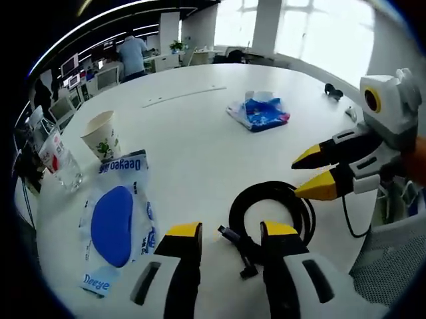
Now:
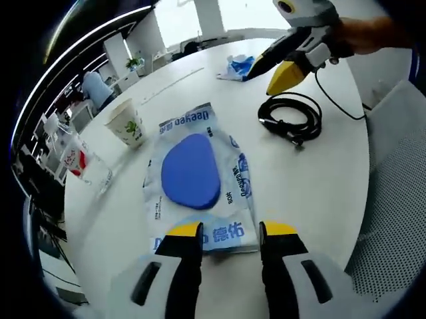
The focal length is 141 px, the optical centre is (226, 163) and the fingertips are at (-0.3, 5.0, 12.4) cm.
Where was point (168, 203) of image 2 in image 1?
[94, 250]
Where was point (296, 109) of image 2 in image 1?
[285, 207]
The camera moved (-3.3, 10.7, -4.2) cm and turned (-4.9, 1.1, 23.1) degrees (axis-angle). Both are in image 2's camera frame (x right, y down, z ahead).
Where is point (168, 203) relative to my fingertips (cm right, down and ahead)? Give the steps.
In image 1: (94, 250)
Lens distortion: too large to triangulate
Depth by eye ≈ 15.5 cm
Right of the camera ≈ -6.9 cm
Down from the camera ≈ 4.8 cm
Offset = (right, down, depth) − fingertips = (-6.9, 4.8, 15.5) − (-0.3, 5.0, 12.4) = (-6.6, -0.2, 3.1) cm
Would the fingertips close on that exact spot? no
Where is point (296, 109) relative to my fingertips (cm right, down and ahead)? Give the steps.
In image 1: (285, 207)
Lens distortion: too large to triangulate
Depth by eye ≈ 21.7 cm
Right of the camera ≈ 12.6 cm
Down from the camera ≈ -9.8 cm
Offset = (right, down, depth) − fingertips = (12.6, -9.8, 21.7) − (-0.3, 5.0, 12.4) = (12.9, -14.8, 9.3) cm
Would the fingertips close on that exact spot? no
